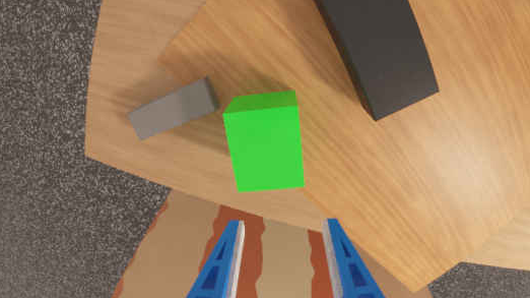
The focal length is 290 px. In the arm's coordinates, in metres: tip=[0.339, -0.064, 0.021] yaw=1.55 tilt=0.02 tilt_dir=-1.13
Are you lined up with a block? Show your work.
Block: at (265, 141)
Spot straight below the gripper: (283, 164)
Error right in the picture ≈ -0.010 m
Error up in the picture ≈ 0.015 m
Picture right, in the arm's axes = (cos(yaw), sin(yaw)) = (cos(1.55), sin(1.55)) = (0.021, 1.000)
Picture up, in the arm's axes = (-sin(yaw), cos(yaw)) = (-1.000, 0.021)
Move = error right * picture right + error up * picture up = -0.010 * (0.021, 1.000) + 0.015 * (-1.000, 0.021) = (-0.015, -0.010) m
New position = tip + move = (0.339, -0.064) + (-0.015, -0.010) = (0.324, -0.074) m
Distance to move = sqrt((-0.015)^2 + (-0.010)^2) = 0.018 m
Lined up (within 0.02 m)? 0.018 < 0.02, so yes
